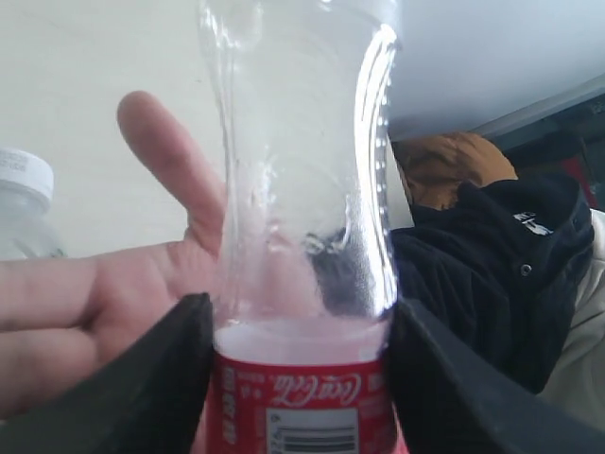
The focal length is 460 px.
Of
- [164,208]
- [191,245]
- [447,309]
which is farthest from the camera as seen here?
[447,309]

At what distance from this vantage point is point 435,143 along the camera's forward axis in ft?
3.056

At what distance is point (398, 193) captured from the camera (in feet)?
2.095

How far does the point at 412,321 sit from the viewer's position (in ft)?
0.335

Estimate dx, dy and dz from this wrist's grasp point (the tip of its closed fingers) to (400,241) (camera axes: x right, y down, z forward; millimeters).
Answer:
(91, 1, 314)

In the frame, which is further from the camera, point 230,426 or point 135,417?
point 230,426

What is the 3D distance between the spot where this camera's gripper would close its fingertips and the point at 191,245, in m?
0.073

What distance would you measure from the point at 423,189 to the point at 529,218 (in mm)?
347

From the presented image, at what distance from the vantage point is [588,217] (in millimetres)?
548

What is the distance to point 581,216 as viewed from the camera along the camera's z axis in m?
0.543

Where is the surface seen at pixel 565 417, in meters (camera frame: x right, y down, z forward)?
(0.039, 0.031, 0.069)

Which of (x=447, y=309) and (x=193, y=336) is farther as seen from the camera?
(x=447, y=309)

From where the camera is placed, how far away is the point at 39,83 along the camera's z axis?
278 millimetres

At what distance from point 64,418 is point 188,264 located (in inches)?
4.16

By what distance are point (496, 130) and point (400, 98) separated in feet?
1.129

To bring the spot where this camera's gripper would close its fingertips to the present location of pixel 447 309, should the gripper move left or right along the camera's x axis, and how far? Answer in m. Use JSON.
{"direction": "right", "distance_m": 0.125}

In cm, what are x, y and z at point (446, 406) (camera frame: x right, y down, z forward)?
(2.5, 3.4, 8.1)

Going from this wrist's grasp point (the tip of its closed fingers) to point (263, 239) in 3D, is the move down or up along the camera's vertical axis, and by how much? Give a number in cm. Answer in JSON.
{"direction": "up", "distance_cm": 2.4}

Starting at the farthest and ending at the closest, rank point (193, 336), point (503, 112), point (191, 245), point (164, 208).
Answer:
1. point (503, 112)
2. point (164, 208)
3. point (191, 245)
4. point (193, 336)

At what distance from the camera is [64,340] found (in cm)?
12.4

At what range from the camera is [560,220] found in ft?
1.780

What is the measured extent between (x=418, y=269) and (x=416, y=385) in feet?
1.051

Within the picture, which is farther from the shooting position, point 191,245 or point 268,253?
point 191,245

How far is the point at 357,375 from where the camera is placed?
10.3cm

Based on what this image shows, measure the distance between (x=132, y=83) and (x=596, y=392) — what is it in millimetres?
535

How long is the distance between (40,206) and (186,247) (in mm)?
80

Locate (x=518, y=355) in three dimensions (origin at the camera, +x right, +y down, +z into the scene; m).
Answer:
(0.232, 0.159, 0.501)
